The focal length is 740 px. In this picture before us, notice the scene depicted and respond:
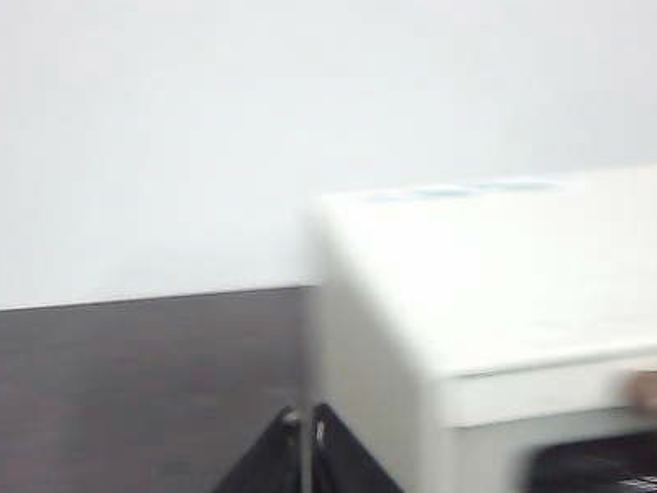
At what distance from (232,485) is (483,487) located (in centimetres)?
25.4

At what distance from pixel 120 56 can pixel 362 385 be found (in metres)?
0.422

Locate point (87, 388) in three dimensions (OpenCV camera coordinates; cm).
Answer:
(-20.4, 12.1, 62.9)

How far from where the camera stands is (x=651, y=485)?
16.60 inches

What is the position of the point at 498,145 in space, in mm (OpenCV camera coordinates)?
(175, -104, 776)

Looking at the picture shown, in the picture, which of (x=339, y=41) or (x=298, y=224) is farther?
(x=298, y=224)

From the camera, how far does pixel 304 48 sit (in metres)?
0.701

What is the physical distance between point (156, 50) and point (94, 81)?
2.52 inches

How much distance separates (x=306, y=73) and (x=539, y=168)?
0.272m

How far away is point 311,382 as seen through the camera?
64.2 centimetres

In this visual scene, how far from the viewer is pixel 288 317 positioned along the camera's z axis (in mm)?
746

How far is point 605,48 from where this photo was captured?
0.753 metres

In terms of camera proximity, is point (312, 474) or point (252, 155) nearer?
point (312, 474)

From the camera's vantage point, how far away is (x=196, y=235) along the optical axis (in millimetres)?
760

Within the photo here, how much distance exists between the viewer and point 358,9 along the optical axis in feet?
2.280

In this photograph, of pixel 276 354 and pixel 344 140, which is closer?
pixel 276 354

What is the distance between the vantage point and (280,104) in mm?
719

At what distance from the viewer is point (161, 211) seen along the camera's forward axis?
2.433 ft

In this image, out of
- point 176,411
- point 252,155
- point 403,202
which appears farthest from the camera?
point 252,155

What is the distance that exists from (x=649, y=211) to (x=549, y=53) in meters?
0.348

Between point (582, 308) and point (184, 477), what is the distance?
32.0cm

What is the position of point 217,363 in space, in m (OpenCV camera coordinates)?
(-0.100, 0.106, 0.667)

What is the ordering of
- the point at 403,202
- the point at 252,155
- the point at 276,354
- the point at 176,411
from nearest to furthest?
the point at 403,202, the point at 176,411, the point at 276,354, the point at 252,155
